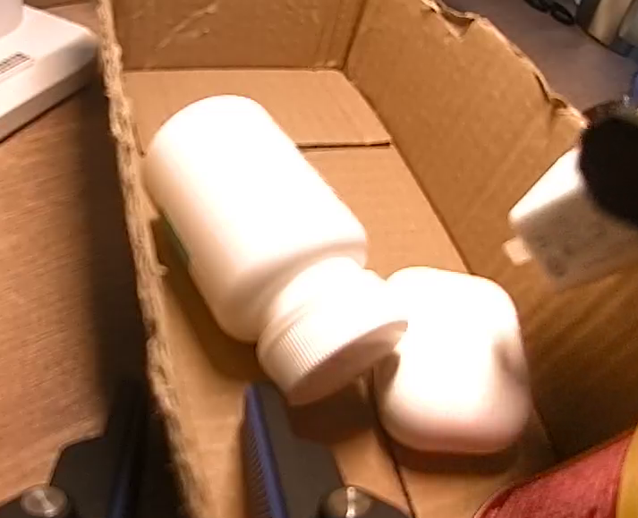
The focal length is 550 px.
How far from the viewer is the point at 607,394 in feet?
0.447

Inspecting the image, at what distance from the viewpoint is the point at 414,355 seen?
13.2 centimetres

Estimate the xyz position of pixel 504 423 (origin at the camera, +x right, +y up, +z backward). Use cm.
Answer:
(4.7, -3.9, -12.7)

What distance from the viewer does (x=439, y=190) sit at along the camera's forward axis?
201 millimetres

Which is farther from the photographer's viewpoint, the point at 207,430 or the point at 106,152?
the point at 106,152

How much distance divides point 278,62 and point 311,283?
0.492ft

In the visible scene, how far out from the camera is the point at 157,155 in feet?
0.437

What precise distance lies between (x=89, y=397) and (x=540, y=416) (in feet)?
0.431

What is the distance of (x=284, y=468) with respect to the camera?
8.8cm

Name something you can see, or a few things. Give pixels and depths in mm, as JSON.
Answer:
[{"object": "white bottle", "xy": [252, 232], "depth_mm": 119}, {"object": "white earbud case", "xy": [458, 370], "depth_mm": 130}, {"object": "charger", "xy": [565, 214], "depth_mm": 94}]

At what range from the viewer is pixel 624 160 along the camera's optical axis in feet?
0.249

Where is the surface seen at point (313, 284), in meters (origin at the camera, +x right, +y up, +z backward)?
(-0.001, -0.005, -0.117)

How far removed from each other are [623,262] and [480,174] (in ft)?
0.301

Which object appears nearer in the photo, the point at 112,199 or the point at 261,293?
the point at 261,293

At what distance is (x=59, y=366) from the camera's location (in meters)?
0.125

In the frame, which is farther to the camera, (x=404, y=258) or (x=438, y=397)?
(x=404, y=258)

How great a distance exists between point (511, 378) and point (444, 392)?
20mm

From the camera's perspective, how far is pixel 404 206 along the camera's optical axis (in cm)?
20.0
